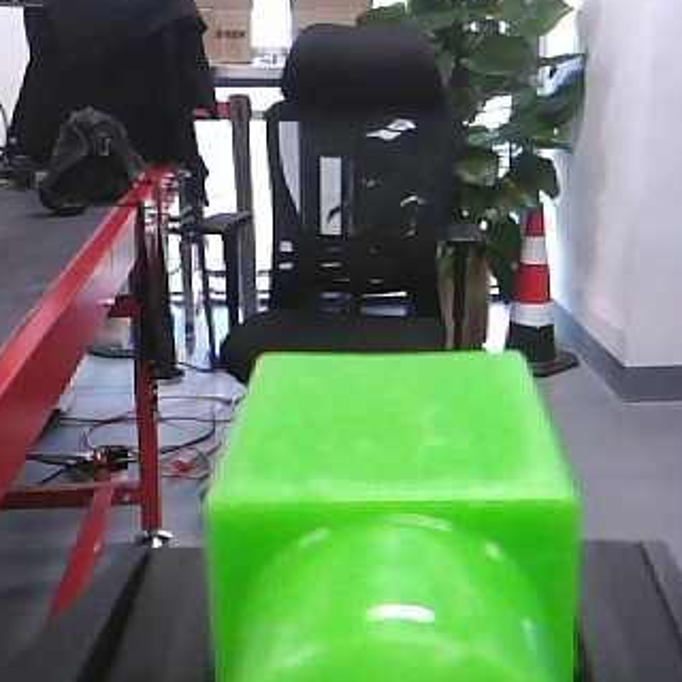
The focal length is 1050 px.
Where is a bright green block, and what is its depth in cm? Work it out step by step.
Location: (393, 546)
Edge pixels: (214, 611), (574, 611)
Apparent size = 574 - 214 = 360 px
Real size ≈ 3.0 cm
Distance = focal length · real size / apparent size = 1050 · 3.0 / 360 = 8.8 cm
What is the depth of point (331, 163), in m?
2.490
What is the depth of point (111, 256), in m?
1.666
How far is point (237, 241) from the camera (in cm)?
233.1
